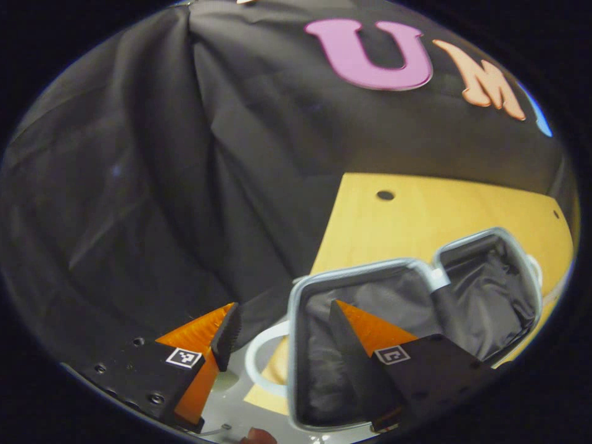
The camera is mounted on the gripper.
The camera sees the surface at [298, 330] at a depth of 9.0 in.
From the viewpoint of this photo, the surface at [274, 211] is 32.4 in away.
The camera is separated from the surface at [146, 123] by 15.4 in.
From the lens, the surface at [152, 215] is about 19.2 in away.
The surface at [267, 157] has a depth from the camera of 26.2 in.
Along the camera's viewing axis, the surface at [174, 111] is 17.7 in out.
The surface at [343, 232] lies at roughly 17.5 in from the camera.
